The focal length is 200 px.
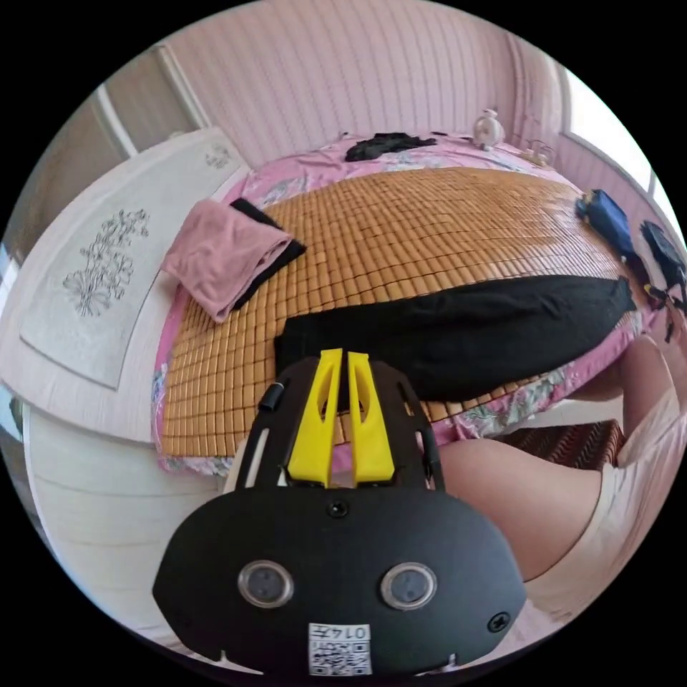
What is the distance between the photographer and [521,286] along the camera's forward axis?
378 mm

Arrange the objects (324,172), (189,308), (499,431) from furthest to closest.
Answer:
(324,172) → (189,308) → (499,431)

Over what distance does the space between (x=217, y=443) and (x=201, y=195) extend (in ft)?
4.707

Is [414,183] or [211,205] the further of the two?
[414,183]

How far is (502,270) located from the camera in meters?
0.413

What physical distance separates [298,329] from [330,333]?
0.079 m

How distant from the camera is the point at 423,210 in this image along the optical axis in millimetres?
572

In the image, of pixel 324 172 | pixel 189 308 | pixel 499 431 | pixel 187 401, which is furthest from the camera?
pixel 324 172

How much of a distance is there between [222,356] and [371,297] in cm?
42.1

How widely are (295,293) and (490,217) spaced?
73.4 cm

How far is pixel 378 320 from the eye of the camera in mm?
419

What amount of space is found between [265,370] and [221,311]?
23.7 centimetres

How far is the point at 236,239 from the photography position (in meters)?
0.539

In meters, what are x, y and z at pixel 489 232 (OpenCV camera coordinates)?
(0.465, -0.382, 0.484)

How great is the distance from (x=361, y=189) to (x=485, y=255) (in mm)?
613

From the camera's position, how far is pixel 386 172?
77.8 cm

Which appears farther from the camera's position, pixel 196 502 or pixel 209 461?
pixel 196 502

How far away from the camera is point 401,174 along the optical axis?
0.744m

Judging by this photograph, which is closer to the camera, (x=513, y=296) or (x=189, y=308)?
(x=513, y=296)

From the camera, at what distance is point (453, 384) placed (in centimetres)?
33.0

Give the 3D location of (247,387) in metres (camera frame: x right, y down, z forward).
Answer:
(-0.229, 0.086, 0.435)

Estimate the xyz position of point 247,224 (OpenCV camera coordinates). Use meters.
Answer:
(-0.331, -0.429, 0.561)

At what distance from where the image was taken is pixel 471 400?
0.323 metres
